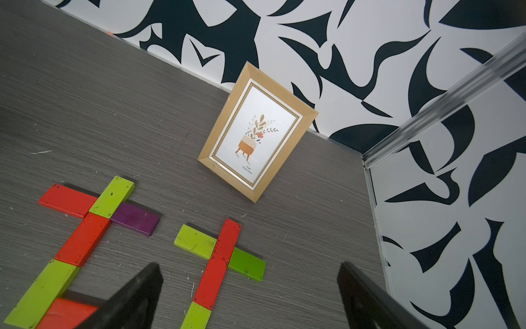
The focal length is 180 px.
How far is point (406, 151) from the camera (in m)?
0.504
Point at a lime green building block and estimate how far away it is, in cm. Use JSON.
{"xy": [192, 240], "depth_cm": 28.6}
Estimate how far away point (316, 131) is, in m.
0.579
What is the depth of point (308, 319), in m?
0.297
